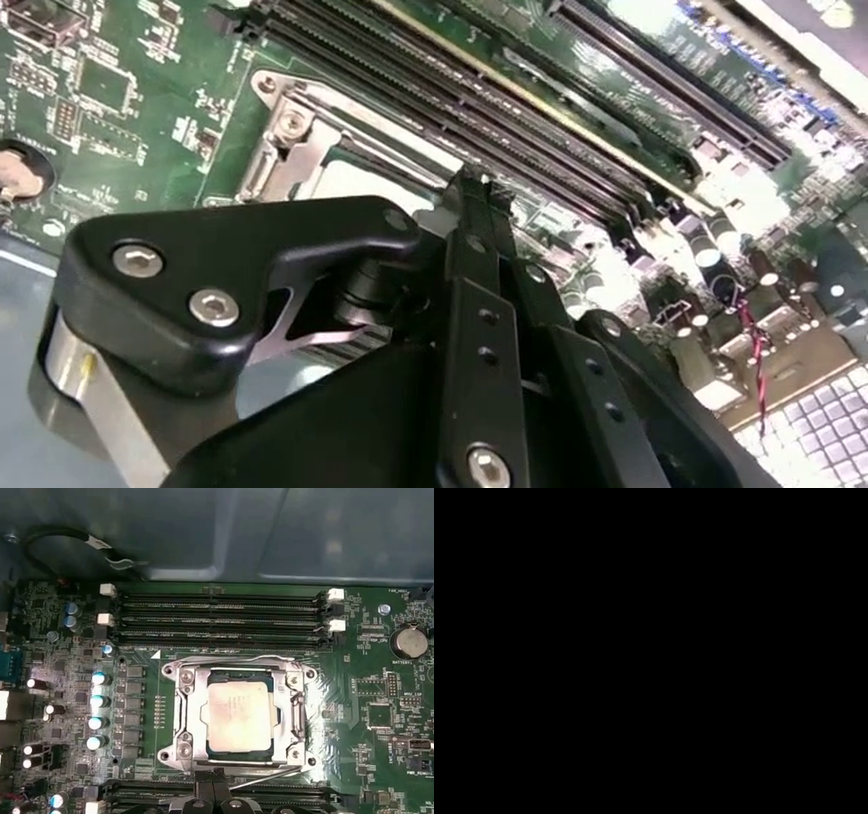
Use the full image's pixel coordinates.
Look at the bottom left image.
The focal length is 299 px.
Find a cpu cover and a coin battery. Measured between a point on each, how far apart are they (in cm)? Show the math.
Cpu cover: at (183, 710), depth: about 19.0 cm
Coin battery: at (409, 641), depth: about 19.3 cm
Gap across the image: about 15.5 cm
Depth gap = 19.3 - 19.0 = 0.3 cm
Straight-line distance = sqrt(gap across the image^2 + depth gap^2) = sqrt(15.5^2 + 0.3^2) = 15.5 cm
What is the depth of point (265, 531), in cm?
15.1
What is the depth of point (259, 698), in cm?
18.8
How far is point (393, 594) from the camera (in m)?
0.204
